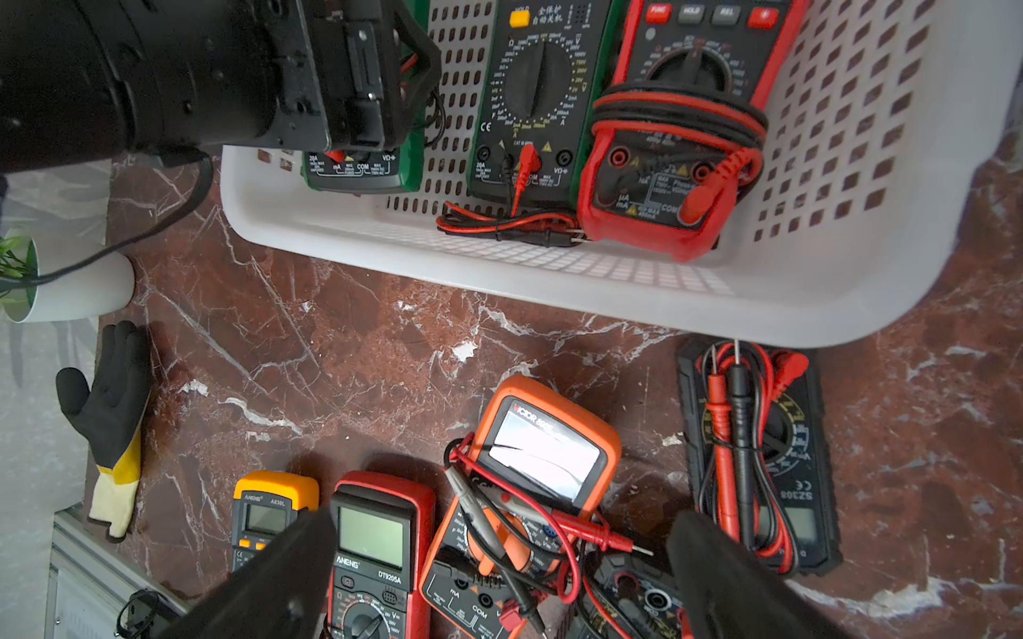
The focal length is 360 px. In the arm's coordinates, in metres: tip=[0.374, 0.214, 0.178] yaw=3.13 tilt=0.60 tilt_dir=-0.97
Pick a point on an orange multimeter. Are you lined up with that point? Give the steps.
Orange multimeter: pixel (545, 444)
Where the gripper would land if lowered straight down: (577, 421)
Offset right in the image: about -0.019 m
Offset up in the image: about -0.014 m
Image right, in the arm's axes = (cos(yaw), sin(yaw)) = (cos(3.13), sin(3.13)) = (-1.000, 0.012)
Image up, in the arm's axes = (-sin(yaw), cos(yaw)) = (-0.012, -1.000)
Move = offset right * image right + offset up * image up = -0.019 * (-1.000, 0.012) + (-0.014) * (-0.012, -1.000) = (0.019, 0.014) m
New position = tip + move = (0.374, 0.214) + (0.019, 0.014) = (0.393, 0.228) m
Distance to move = sqrt(0.019^2 + 0.014^2) = 0.024 m
Lined up (within 0.02 m)? 0.024 >= 0.02, so no
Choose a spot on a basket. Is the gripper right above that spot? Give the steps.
Basket: pixel (893, 89)
Where the gripper would land if lowered straight down: (577, 421)
Offset right in the image: about 0.119 m
Offset up in the image: about 0.132 m
Image right, in the arm's axes = (cos(yaw), sin(yaw)) = (cos(3.13), sin(3.13)) = (-1.000, 0.012)
Image up, in the arm's axes = (-sin(yaw), cos(yaw)) = (-0.012, -1.000)
Move = offset right * image right + offset up * image up = 0.119 * (-1.000, 0.012) + 0.132 * (-0.012, -1.000) = (-0.121, -0.131) m
New position = tip + move = (0.374, 0.214) + (-0.121, -0.131) = (0.253, 0.083) m
Distance to move = sqrt((-0.121)^2 + (-0.131)^2) = 0.178 m
Lined up (within 0.02 m)? 0.178 >= 0.02, so no
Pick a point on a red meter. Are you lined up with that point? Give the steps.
Red meter: pixel (381, 507)
Where the gripper would land if lowered straight down: (577, 421)
Offset right in the image: about -0.150 m
Offset up in the image: about -0.079 m
Image right, in the arm's axes = (cos(yaw), sin(yaw)) = (cos(3.13), sin(3.13)) = (-1.000, 0.012)
Image up, in the arm's axes = (-sin(yaw), cos(yaw)) = (-0.012, -1.000)
Move = offset right * image right + offset up * image up = -0.150 * (-1.000, 0.012) + (-0.079) * (-0.012, -1.000) = (0.151, 0.077) m
New position = tip + move = (0.374, 0.214) + (0.151, 0.077) = (0.525, 0.291) m
Distance to move = sqrt(0.151^2 + 0.077^2) = 0.169 m
Lined up (within 0.02 m)? 0.169 >= 0.02, so no
